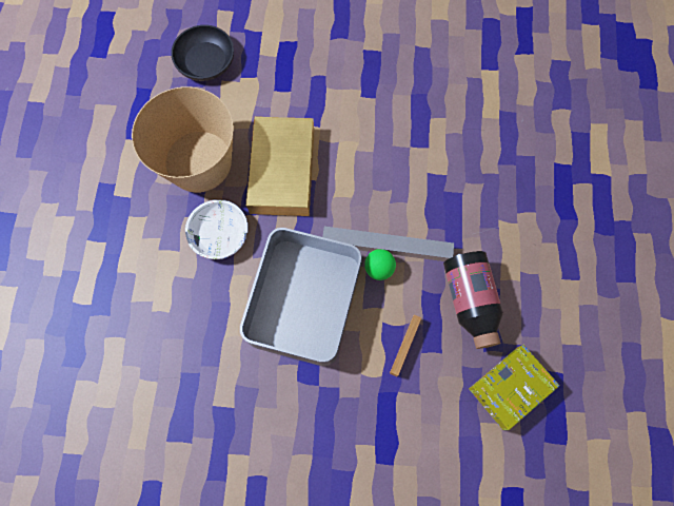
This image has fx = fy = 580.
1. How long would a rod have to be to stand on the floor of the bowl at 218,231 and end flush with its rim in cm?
1.7 centimeters
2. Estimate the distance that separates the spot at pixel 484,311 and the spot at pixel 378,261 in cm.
14.1 centimeters
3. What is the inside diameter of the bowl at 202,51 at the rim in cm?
8.5 centimeters
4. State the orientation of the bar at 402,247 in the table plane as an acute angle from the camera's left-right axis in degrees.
8°
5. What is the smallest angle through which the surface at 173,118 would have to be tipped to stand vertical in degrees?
12°
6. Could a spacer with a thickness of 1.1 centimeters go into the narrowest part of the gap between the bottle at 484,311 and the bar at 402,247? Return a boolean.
false
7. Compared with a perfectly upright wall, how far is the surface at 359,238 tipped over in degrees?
90°
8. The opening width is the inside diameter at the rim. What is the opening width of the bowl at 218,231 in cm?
7.5 centimeters
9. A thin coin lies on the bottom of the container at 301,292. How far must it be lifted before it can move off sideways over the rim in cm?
4.7 centimeters
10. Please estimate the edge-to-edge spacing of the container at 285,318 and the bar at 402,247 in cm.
0.5 centimeters
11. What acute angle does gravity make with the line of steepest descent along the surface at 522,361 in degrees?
90°
